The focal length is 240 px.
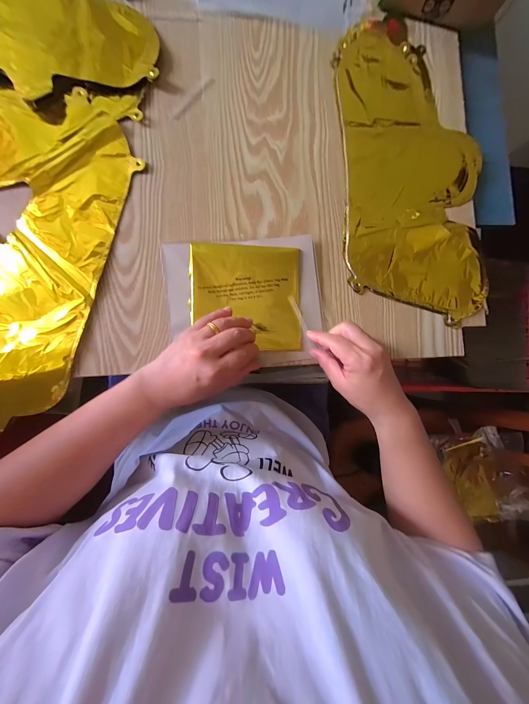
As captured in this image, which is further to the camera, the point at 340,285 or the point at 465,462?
the point at 465,462

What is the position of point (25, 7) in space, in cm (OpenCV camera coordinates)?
(-28.4, -41.1, 29.2)

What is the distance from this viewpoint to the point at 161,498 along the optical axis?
0.190m

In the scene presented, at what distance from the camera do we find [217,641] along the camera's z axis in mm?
138

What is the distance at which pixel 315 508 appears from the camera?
20.5 cm

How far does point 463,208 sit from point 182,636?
56.9cm

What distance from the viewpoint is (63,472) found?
9.00 inches

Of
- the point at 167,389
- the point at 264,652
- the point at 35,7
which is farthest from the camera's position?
the point at 35,7

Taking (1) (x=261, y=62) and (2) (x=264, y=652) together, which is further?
(1) (x=261, y=62)

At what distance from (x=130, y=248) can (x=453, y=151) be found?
490 millimetres

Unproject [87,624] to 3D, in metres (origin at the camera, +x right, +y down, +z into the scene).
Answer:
(-0.095, 0.146, 0.131)

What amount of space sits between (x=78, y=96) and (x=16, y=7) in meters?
0.108

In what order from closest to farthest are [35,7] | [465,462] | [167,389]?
1. [167,389]
2. [35,7]
3. [465,462]

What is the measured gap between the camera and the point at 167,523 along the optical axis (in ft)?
0.567

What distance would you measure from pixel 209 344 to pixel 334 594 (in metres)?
0.212

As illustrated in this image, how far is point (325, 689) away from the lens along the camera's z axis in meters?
0.127

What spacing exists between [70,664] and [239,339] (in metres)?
0.228

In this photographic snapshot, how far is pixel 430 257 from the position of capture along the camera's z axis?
352mm

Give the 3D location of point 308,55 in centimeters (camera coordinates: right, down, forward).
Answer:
(6.4, -43.2, 35.6)

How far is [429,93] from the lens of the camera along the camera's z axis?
14.80 inches

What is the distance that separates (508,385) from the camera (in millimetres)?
689

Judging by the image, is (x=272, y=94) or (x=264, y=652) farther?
(x=272, y=94)

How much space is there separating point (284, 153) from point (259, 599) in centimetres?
47.3
